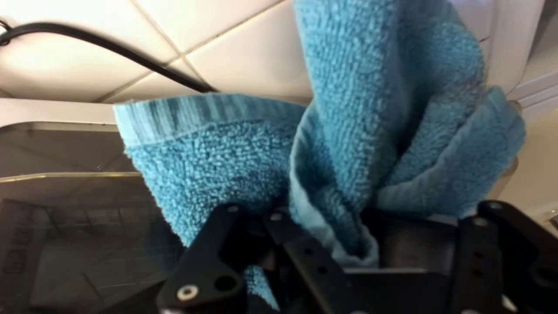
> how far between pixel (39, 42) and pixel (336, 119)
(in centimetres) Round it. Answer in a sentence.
The distance separating pixel (39, 42) and pixel (336, 119) is roughly 19 centimetres.
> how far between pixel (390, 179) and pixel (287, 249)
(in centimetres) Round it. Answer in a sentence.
The distance separating pixel (390, 179) and pixel (287, 249) is roughly 6 centimetres.
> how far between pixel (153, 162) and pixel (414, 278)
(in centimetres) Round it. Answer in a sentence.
The distance separating pixel (153, 162) and pixel (414, 278) is roughly 10 centimetres.
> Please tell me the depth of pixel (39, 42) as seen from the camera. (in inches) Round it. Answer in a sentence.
Pixel (39, 42) appears at a camera distance of 8 inches.
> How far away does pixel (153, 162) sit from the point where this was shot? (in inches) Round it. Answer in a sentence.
The range from the camera to pixel (153, 162) is 5 inches.
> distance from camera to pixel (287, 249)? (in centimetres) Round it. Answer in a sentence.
In this image, the depth of pixel (287, 249) is roughly 10 centimetres.
